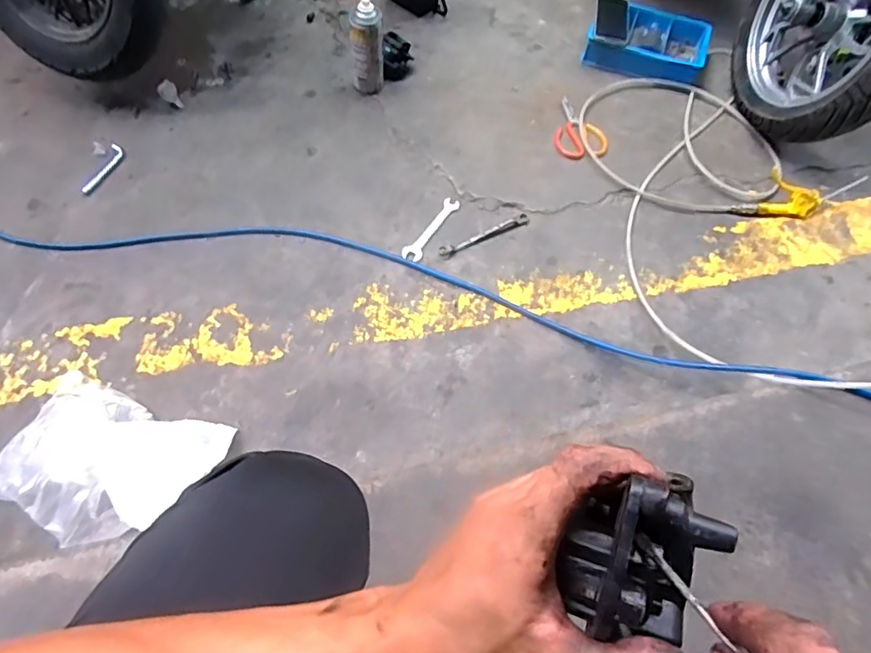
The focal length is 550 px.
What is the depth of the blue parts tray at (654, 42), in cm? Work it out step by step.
Edges: (588, 29), (707, 58)
True size across the view ≈ 27.2 cm
Size in pixels = √((707 − 588)² + (58 − 29)²) = 122 px
Depth = focal length × true size / size in pixels = 550 × 27.2 / 122 = 122.6 cm
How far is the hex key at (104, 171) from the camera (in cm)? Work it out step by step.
Edges: (120, 146), (87, 195)
True size across the view ≈ 11.3 cm
Size in pixels = √((120 − 87)² + (195 − 146)²) = 59 px
Depth = focal length × true size / size in pixels = 550 × 11.3 / 59 = 105.3 cm
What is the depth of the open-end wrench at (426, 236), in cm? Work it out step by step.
Edges: (457, 200), (407, 259)
True size across the view ≈ 14.6 cm
Size in pixels = √((457 − 407)² + (259 − 200)²) = 77 px
Depth = focal length × true size / size in pixels = 550 × 14.6 / 77 = 104.3 cm
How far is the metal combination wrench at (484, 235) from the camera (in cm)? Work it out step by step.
Edges: (439, 255), (528, 217)
True size across the view ≈ 18.0 cm
Size in pixels = √((528 − 439)² + (255 − 217)²) = 97 px
Depth = focal length × true size / size in pixels = 550 × 18.0 / 97 = 102.1 cm
